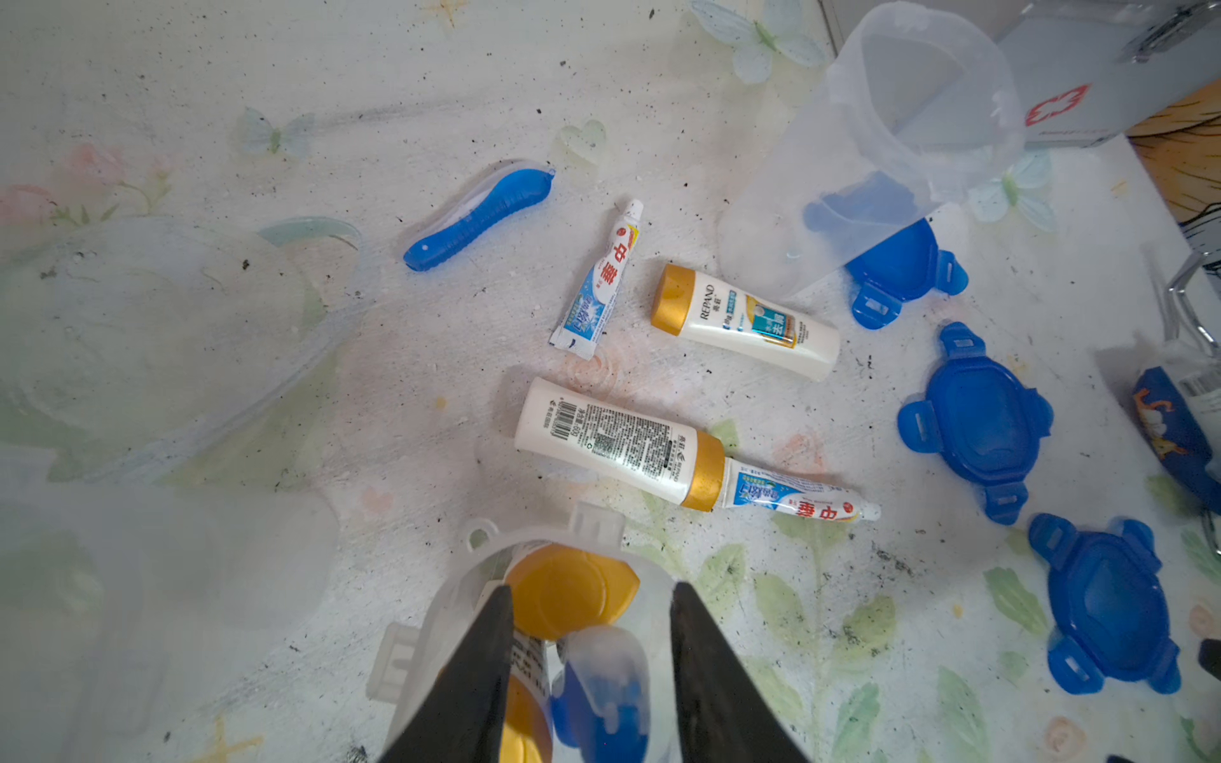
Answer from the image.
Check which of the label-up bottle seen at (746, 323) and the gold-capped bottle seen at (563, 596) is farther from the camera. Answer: the label-up bottle
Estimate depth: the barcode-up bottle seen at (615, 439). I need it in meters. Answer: 0.229 m
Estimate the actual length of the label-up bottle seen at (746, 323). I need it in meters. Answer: 0.117 m
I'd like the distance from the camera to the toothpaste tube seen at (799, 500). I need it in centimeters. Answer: 24.8 cm
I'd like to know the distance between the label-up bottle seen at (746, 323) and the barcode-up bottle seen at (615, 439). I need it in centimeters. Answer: 10.6 cm
